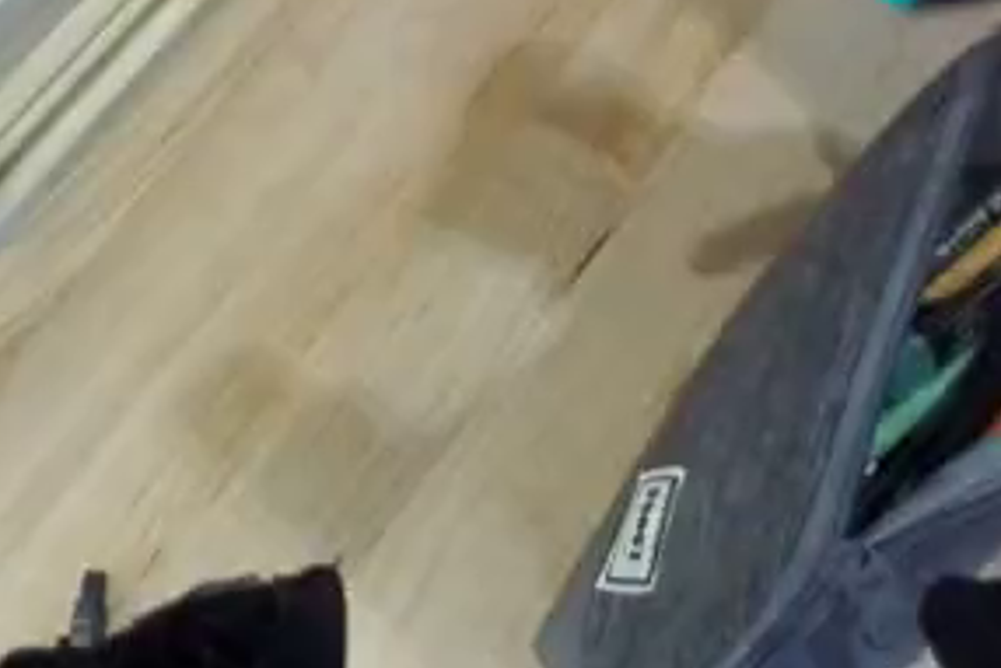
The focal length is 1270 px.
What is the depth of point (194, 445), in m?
0.412
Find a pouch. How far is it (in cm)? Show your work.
Location: (733, 613)
Endpoints: (750, 298), (1000, 548)
Size in pixels = √((1000 − 750)² + (548 − 298)²) = 354 px
Actual size ≈ 9.3 cm
Depth = focal length × actual size ÷ size in pixels = 1270 × 9.3 ÷ 354 = 33.4 cm
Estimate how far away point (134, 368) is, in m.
0.419
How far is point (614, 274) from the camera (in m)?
0.423
